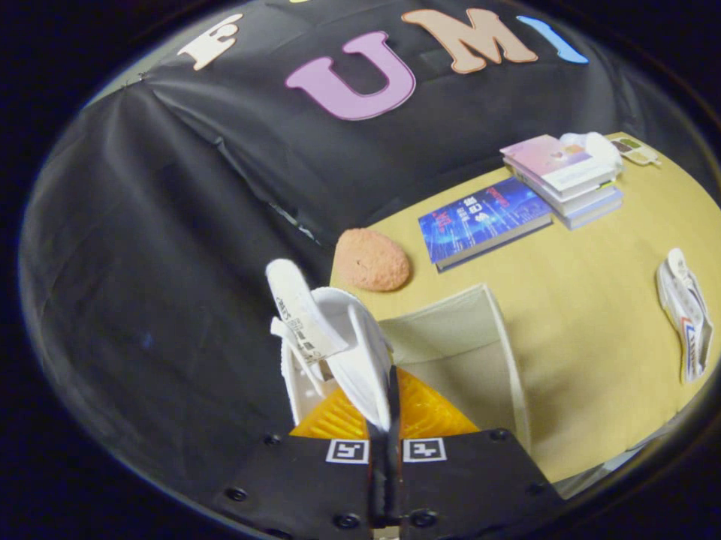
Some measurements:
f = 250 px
At what distance from the camera does the beige fabric storage box at column 492, row 337 appear, in cm?

29.1cm.

From the camera's point of view, is pixel column 298, row 232 more than 44cm away?

Yes.

Based on this photo, what's the distance between pixel column 298, row 232 and the beige fabric storage box at column 492, row 337, in cm?

73.3cm.

Need depth of the blue book at column 483, row 220 from the camera. Give it in cm.

44.0cm.

Is distance camera to pixel column 446, row 395 smaller than 50cm?

Yes.

How far away does pixel column 488, row 252 sit from the point where this was shot, in cm?

42.1cm.

Tell me the distance from the viewpoint to pixel column 373, row 199. Give it in cm.

78.8cm.

